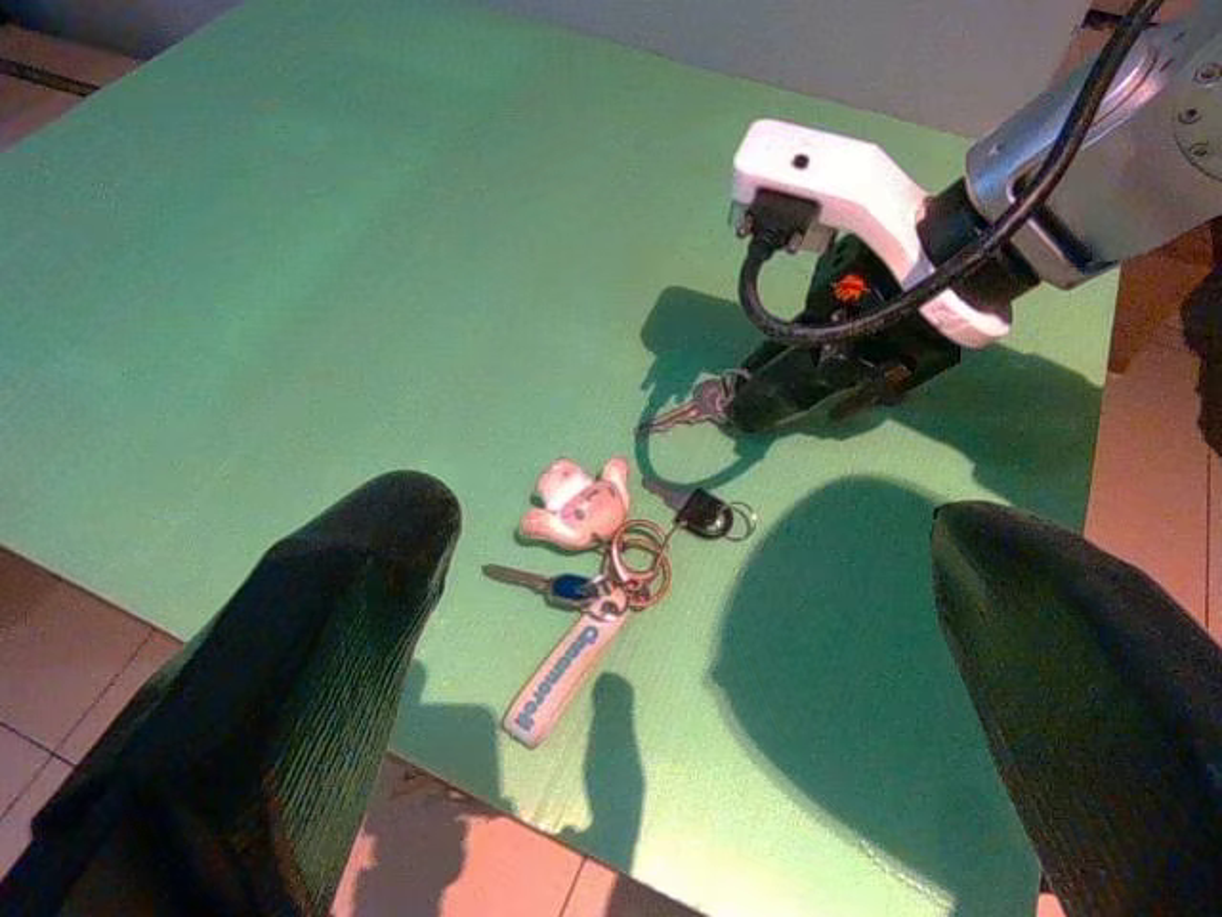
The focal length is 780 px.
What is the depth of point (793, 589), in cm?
30.1
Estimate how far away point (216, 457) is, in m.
0.322
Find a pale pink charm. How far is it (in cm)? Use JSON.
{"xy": [583, 511], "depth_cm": 29.3}
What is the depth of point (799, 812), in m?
0.258
